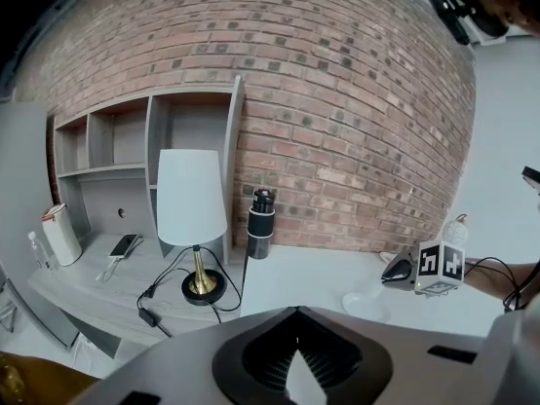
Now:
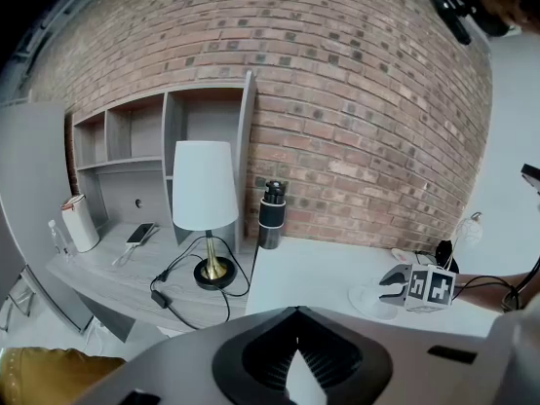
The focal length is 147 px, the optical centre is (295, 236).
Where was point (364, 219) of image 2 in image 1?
[352, 225]
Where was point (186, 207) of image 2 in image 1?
[172, 219]
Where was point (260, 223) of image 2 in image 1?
[249, 232]
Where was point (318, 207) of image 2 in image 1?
[307, 215]
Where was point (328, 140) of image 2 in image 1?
[317, 147]
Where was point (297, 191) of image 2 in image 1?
[286, 199]
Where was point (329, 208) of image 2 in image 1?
[319, 215]
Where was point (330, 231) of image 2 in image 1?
[320, 238]
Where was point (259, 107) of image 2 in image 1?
[247, 113]
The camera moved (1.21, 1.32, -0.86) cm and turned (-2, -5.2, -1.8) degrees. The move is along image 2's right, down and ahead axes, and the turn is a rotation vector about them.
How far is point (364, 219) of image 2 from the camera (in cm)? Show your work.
In image 1: (352, 225)
Lens distortion: small
Corrected for the turn = (352, 225) rotated by (2, 5.2, 1.8) degrees = (369, 221)
Disparity in x = 369 - 364 = 5 px, too small to triangulate
Estimated depth: about 67.1 cm
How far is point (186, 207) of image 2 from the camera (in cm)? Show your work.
In image 1: (172, 219)
Lens distortion: too large to triangulate
Estimated depth: about 25.1 cm
